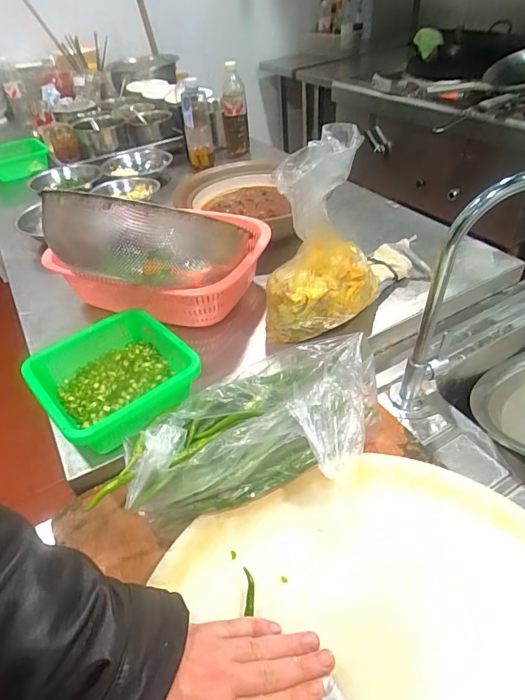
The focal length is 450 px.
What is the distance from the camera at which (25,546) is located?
29.0cm

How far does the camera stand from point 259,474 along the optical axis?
1.497ft

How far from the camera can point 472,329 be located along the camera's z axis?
74.8 cm

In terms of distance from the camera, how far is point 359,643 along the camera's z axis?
0.37m

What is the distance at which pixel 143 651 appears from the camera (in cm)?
30.6

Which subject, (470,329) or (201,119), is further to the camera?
(201,119)

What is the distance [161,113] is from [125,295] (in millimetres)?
987

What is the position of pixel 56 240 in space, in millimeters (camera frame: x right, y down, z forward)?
(-281, -150, 612)

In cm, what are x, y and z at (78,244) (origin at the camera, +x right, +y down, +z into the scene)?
(-24.7, -14.2, 59.8)

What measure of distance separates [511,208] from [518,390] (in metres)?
1.07

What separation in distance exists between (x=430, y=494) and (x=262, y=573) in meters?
0.18

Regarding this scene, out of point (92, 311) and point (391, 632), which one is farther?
point (92, 311)

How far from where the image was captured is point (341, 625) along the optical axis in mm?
376

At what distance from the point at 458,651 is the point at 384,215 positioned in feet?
2.80

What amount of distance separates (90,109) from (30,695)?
5.268 ft

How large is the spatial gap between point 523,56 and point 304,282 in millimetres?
1792

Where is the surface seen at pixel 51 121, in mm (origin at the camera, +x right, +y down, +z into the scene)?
(-699, -758, 1480)

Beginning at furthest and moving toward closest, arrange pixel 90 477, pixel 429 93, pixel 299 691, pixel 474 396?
1. pixel 429 93
2. pixel 474 396
3. pixel 90 477
4. pixel 299 691

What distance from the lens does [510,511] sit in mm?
424

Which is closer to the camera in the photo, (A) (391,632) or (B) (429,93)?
(A) (391,632)

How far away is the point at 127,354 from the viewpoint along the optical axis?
0.59m

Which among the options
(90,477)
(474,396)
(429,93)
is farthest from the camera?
(429,93)

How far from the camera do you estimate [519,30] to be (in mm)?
2052
